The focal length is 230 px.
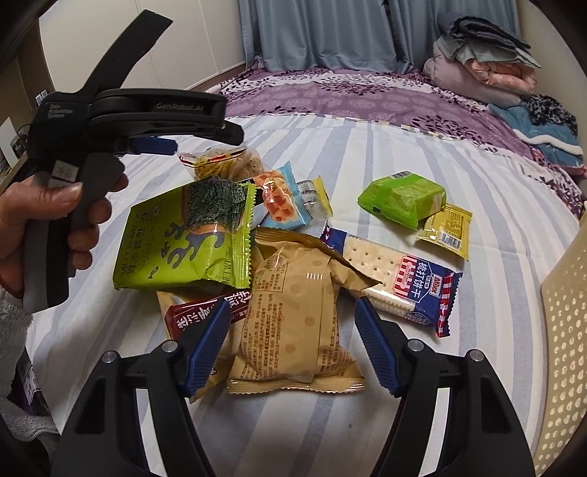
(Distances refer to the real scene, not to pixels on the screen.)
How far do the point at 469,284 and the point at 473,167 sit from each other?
252 millimetres

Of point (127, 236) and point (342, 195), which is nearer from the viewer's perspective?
point (127, 236)

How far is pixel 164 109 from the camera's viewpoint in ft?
0.312

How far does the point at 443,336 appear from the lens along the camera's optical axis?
119mm

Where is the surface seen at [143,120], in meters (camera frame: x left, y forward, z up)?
(0.079, 0.087, 0.064)

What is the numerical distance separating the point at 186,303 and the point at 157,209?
92mm

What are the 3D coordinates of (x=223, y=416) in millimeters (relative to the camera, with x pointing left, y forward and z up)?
(46, 112, -116)

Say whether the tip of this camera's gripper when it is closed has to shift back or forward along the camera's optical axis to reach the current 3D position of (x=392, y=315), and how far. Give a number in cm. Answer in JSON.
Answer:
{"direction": "forward", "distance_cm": 1.9}

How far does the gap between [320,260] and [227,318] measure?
57 millimetres

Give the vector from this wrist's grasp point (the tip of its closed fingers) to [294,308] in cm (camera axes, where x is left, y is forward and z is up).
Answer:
(0.0, -2.3, 0.4)

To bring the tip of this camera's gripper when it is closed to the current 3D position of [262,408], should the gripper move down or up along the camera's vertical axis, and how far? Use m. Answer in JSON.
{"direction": "down", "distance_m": 0.071}

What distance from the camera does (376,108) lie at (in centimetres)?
62.2

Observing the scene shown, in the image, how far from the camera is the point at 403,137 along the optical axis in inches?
14.05

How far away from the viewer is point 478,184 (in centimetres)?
23.6

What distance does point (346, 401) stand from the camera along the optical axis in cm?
11.3

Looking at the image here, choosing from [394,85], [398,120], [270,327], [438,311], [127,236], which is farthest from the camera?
[394,85]

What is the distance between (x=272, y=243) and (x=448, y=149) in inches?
16.02

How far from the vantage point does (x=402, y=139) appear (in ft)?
1.138

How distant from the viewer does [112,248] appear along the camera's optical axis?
234mm

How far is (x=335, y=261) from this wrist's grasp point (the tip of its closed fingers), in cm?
3.5

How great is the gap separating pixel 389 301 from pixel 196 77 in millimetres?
1256

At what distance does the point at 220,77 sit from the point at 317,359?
1419 millimetres

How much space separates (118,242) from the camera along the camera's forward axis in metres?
0.240

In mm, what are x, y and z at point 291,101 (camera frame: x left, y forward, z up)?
(6, 714, 516)

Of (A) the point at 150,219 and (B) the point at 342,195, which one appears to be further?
(B) the point at 342,195

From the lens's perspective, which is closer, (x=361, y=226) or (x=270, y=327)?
(x=270, y=327)

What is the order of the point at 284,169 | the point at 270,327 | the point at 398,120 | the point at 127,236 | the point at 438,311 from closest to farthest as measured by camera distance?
1. the point at 270,327
2. the point at 438,311
3. the point at 127,236
4. the point at 284,169
5. the point at 398,120
